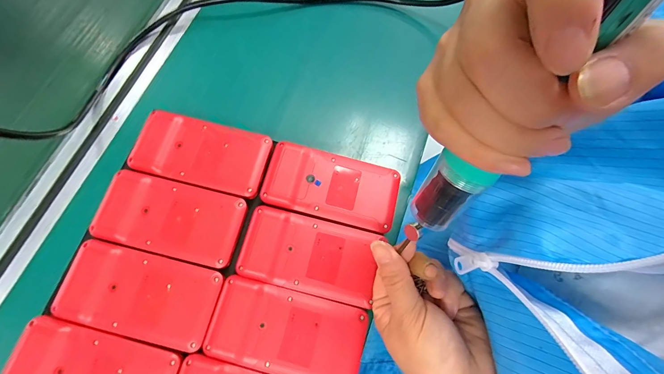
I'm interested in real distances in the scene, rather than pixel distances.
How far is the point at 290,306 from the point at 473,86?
21.2 cm

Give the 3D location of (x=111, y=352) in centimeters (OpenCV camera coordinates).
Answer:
(-16.6, 12.5, 24.6)

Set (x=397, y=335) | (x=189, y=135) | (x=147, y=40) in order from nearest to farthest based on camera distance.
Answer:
(x=397, y=335)
(x=189, y=135)
(x=147, y=40)

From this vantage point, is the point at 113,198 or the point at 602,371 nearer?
the point at 602,371

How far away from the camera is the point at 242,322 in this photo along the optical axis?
25.6 cm

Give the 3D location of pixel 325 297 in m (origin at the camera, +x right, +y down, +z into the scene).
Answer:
(-0.005, 0.091, 0.266)

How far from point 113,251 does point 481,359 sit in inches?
11.34

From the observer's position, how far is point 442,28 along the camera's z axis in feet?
1.311

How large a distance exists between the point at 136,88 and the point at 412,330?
389 millimetres

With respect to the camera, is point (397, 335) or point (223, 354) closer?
point (397, 335)

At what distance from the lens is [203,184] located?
29.0 centimetres

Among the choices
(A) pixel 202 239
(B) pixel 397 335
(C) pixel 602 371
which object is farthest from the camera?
(A) pixel 202 239

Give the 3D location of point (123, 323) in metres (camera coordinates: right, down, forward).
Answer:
(-0.162, 0.106, 0.253)

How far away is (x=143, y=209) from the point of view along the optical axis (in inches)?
11.01

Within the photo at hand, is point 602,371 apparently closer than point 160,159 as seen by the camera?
Yes

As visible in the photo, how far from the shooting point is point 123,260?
266mm

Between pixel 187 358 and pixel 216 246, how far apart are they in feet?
0.279

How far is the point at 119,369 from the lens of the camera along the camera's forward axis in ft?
0.798

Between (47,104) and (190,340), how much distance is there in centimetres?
55.1

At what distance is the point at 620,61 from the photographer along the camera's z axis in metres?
0.098

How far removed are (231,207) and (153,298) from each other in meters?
0.093

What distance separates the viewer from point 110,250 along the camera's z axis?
0.268 m

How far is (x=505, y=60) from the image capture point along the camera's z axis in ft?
0.353
